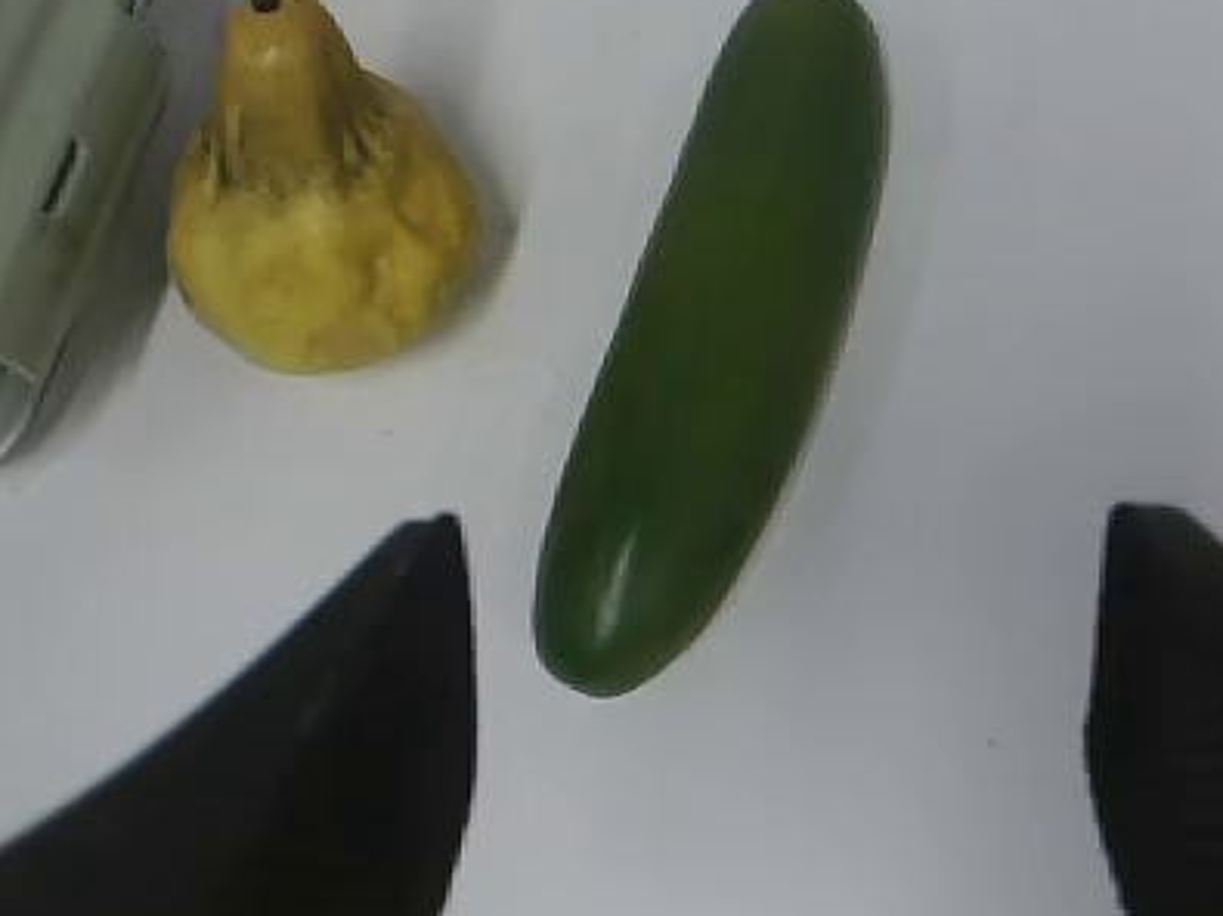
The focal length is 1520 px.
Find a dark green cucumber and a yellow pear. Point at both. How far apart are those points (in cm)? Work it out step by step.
Dark green cucumber: pixel (738, 307), depth ≈ 32.8 cm
Yellow pear: pixel (326, 211), depth ≈ 31.7 cm
Gap across the image ≈ 8.8 cm
Depth gap = 32.8 - 31.7 = 1.1 cm
Distance = √(gap across the image² + depth gap²) = √(8.8² + 1.1²) = 8.9 cm
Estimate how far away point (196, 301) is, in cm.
32.9
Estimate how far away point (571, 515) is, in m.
0.32
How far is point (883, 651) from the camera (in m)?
0.33
